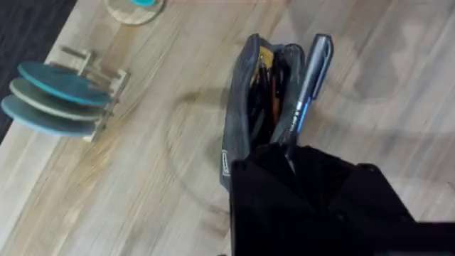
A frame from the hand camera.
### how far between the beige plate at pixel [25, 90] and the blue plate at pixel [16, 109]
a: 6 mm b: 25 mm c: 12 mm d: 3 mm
b: 25 mm

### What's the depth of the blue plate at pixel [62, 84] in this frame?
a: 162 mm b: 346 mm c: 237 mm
b: 346 mm

